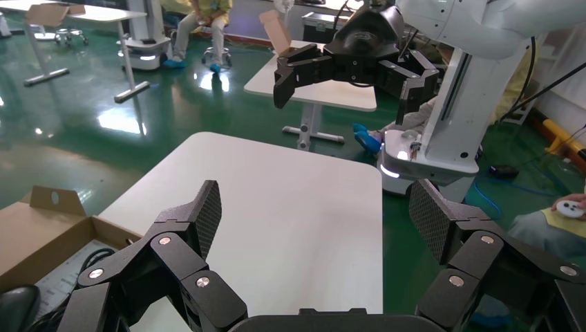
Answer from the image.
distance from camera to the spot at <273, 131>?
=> 268.1 centimeters.
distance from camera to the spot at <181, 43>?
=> 375.7 centimeters.
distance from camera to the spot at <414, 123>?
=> 226.7 centimeters.
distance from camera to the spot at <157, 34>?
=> 362.2 centimeters.
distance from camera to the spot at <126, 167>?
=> 209.4 centimeters.
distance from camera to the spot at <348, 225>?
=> 67.8 centimeters.
